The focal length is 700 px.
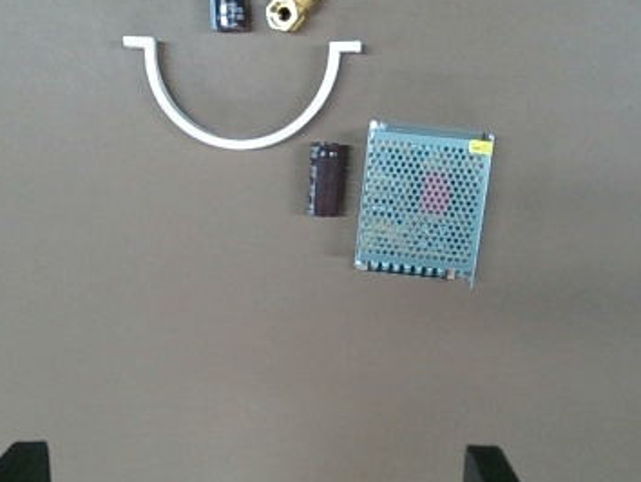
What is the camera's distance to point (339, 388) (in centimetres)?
65.7

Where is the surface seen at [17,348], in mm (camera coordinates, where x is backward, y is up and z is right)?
(-657, -102, -287)

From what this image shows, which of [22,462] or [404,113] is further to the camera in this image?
[404,113]

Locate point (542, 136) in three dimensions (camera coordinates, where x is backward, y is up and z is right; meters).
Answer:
(-0.603, 0.089, 0.189)

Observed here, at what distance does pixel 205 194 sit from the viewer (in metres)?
0.62

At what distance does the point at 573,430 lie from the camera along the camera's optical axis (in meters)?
0.66

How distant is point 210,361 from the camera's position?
2.148ft

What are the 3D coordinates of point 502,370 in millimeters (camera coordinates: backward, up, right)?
(-649, -118, 166)

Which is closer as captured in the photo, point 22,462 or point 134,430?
point 22,462

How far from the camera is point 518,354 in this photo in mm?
645

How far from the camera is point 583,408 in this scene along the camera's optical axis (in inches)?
25.78

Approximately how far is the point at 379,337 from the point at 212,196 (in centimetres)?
19.8

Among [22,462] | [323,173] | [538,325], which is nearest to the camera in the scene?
[22,462]

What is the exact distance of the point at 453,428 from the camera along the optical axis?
66.3cm

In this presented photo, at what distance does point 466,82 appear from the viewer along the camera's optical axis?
59.4cm

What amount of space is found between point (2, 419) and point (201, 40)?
1.342 ft

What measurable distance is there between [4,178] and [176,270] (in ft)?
0.58

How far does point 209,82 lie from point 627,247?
39.3cm

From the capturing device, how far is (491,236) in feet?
2.04

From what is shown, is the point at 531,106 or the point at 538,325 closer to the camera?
the point at 531,106

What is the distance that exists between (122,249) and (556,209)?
0.39 meters

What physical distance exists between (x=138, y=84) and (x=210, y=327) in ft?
0.75

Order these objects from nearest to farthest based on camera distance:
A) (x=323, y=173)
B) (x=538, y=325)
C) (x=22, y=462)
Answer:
(x=22, y=462), (x=323, y=173), (x=538, y=325)
